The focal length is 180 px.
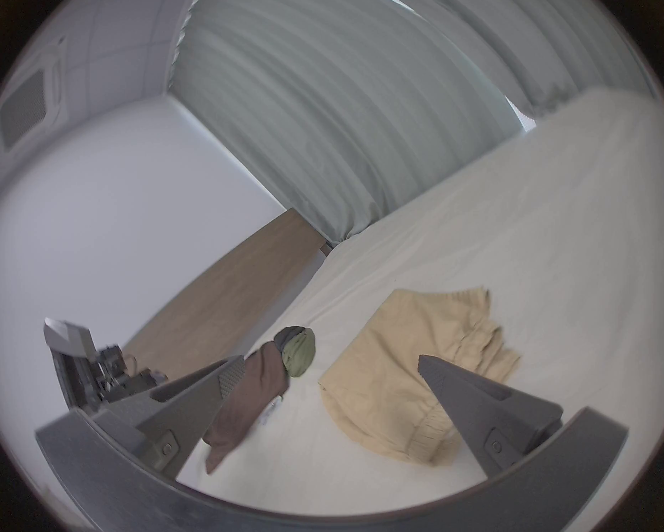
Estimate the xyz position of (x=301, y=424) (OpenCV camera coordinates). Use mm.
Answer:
(-59, 304, 288)

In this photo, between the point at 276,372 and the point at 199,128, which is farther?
the point at 199,128

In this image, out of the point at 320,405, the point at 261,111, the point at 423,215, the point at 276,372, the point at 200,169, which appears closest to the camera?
the point at 320,405

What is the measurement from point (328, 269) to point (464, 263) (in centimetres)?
79.2

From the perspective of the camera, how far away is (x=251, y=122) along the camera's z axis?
1071 millimetres

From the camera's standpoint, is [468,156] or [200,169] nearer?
[468,156]

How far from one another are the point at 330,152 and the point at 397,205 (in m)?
0.525

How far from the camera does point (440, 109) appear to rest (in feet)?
2.057

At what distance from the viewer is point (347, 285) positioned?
2.213 feet

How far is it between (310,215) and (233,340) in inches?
39.82

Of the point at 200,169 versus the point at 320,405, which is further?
the point at 200,169

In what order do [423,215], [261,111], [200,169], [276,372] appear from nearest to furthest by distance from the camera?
[276,372] → [423,215] → [261,111] → [200,169]

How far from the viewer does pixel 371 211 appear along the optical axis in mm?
1145

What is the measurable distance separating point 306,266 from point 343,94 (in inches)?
42.89

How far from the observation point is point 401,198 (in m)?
1.024

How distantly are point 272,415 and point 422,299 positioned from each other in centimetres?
43.0

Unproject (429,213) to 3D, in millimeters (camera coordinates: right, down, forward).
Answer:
(365, -194, 633)

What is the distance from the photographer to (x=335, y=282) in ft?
2.609

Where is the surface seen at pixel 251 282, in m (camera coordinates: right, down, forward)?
(-0.476, 0.100, 1.034)

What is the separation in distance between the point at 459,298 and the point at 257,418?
20.27 inches

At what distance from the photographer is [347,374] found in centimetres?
26.8

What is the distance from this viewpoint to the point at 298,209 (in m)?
1.395

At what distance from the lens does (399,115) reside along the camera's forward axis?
0.735 m
